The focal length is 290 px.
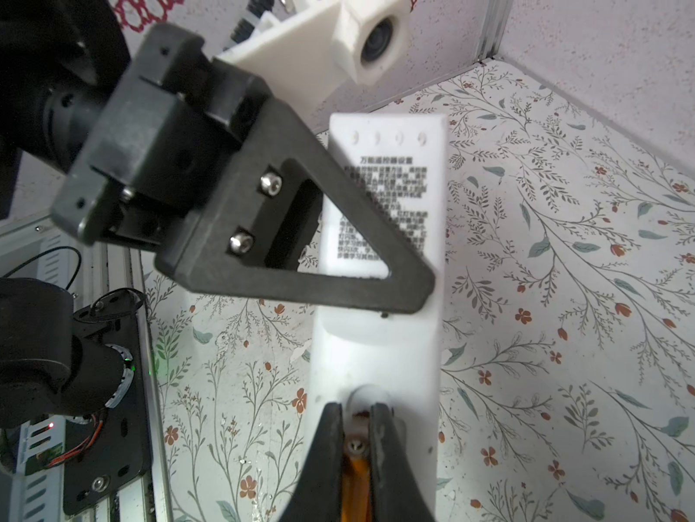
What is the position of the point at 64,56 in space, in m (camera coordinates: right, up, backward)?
(-0.113, 0.076, -0.117)

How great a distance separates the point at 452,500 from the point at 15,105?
0.35m

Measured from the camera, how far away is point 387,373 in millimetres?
103

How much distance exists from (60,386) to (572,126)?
68.8 centimetres

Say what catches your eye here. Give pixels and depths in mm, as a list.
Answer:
- remote control (376, 357): 104 mm
- orange battery (356, 483): 83 mm

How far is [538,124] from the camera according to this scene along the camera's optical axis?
456 millimetres

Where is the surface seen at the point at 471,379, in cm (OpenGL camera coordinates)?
(12.4, -11.0, -29.0)

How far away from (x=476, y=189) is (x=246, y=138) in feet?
1.25

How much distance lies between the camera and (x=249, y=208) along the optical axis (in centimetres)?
9.6

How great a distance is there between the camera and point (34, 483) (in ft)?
0.94

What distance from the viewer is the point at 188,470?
0.916ft

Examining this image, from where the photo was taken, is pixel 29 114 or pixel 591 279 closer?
pixel 29 114

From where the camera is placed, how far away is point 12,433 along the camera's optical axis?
12.29 inches

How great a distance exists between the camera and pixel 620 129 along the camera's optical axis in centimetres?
43.5

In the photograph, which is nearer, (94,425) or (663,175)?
(94,425)

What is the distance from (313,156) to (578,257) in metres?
0.38

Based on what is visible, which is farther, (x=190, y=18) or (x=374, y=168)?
(x=190, y=18)

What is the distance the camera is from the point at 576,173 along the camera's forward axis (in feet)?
1.32
